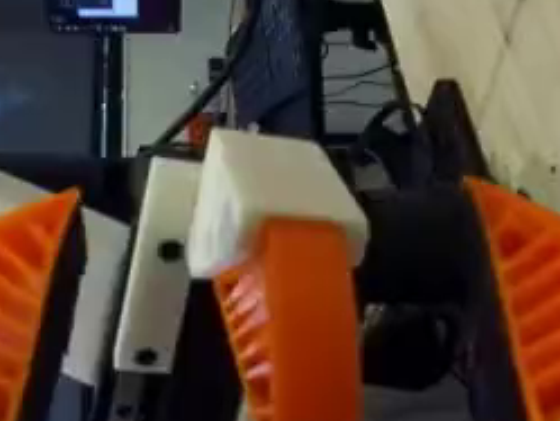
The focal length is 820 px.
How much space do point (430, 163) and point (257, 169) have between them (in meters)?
0.343

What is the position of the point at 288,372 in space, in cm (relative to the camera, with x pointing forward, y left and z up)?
(15.0, -0.1, -2.9)

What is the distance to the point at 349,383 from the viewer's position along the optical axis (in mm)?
153

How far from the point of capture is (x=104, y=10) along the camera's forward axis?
6.671ft

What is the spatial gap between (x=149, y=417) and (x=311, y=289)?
155mm

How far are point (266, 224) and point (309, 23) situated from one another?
65.8 cm

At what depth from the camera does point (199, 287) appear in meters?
0.252

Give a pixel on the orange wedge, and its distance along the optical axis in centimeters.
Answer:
[295,359], 15.1 centimeters

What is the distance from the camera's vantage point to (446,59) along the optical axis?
1.670 ft

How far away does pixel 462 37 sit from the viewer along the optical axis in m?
0.484

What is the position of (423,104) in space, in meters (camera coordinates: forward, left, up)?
(0.543, -0.094, 0.070)

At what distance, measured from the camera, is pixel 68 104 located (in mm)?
2698

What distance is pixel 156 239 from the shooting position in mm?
242

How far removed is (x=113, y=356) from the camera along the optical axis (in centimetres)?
26.8

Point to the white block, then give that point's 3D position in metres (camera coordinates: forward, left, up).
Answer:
(273, 199), at (0.163, 0.001, 0.002)
